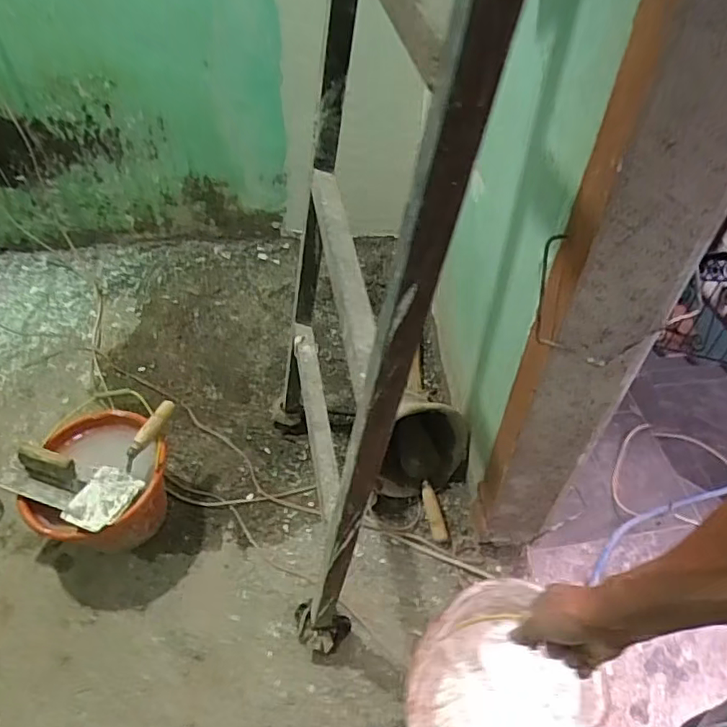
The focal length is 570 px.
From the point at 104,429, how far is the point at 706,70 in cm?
118.6

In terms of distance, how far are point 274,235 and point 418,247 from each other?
1551 mm

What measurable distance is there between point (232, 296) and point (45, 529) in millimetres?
926

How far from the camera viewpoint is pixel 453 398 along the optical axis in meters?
1.489

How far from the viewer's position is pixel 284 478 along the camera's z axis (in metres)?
1.340

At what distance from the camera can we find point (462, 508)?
1287 mm

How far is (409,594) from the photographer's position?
1177mm

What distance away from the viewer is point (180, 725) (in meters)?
1.018

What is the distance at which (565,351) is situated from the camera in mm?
772

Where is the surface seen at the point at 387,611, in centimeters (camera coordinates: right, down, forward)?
(4.9, 50.4, 115.4)

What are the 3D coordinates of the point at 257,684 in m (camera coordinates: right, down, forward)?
(-0.197, 0.598, 1.061)

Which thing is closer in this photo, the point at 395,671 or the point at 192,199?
the point at 395,671

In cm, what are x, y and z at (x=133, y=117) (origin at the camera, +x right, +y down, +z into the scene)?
(-65.7, -70.2, 167.8)

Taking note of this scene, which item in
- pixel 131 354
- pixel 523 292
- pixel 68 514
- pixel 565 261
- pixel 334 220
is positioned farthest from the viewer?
pixel 131 354

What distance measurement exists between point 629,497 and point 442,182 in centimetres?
190.1

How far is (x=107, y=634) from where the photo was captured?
3.679 ft

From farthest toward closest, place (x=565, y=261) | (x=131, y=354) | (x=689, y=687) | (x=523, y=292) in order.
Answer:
(x=131, y=354) → (x=689, y=687) → (x=523, y=292) → (x=565, y=261)

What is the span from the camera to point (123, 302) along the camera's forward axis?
1.778 meters

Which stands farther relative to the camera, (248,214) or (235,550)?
(248,214)

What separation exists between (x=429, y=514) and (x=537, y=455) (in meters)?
0.372

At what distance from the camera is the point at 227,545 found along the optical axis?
123.7cm

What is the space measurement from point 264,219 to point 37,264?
2.519 feet

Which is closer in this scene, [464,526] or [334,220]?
[334,220]
